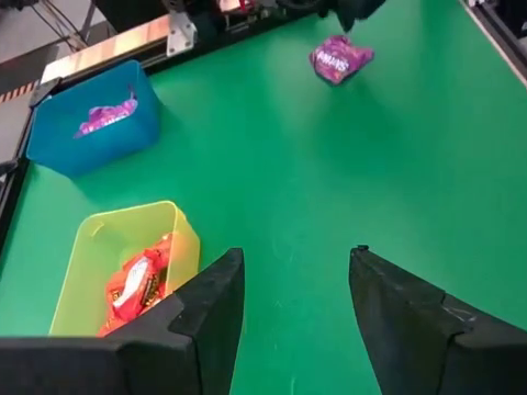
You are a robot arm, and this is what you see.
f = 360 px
In the gripper's frame, what is the left/right and up/down move toward the magenta packet @ x=336, y=59? Report lengths in millimeters. Reply in plain English. Answer: To center the magenta packet @ x=336, y=59 on the tool axis, the gripper moves 85 mm right and 72 mm up.
From the tips of the fingers, how far forward along the approach axis is the magenta packet @ x=336, y=59? Report lengths in millimeters. Reply in plain English. Answer: The forward offset of the magenta packet @ x=336, y=59 from the gripper's fingertips along the approach axis is 421 mm.
